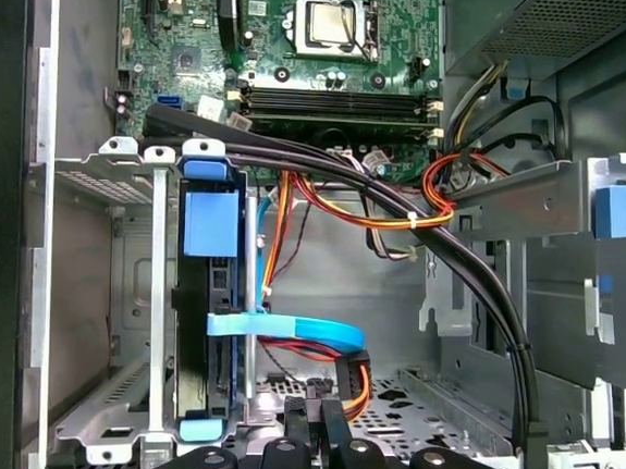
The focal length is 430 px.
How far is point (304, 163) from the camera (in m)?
0.26
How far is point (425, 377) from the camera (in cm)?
33.5
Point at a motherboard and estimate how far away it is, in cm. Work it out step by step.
Pixel: (324, 63)
Opposite edges: (119, 81), (439, 81)
Apparent span = 439 - 119 = 320 px
Real span ≈ 24.1 cm
Distance = focal length × real span / apparent span = 430 × 24.1 / 320 = 32.4 cm
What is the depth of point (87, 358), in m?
0.26
